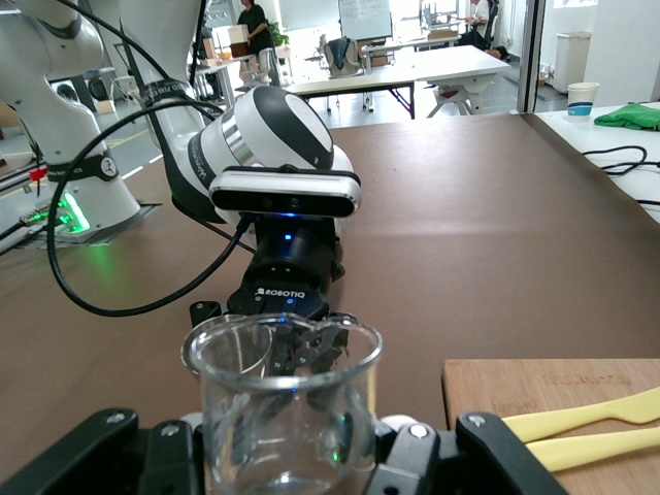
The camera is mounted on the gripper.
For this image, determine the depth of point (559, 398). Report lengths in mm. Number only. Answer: 332
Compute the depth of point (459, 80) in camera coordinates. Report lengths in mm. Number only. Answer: 2268
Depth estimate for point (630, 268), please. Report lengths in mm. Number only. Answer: 501
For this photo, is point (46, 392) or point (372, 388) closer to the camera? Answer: point (372, 388)
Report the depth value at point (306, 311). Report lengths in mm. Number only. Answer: 252
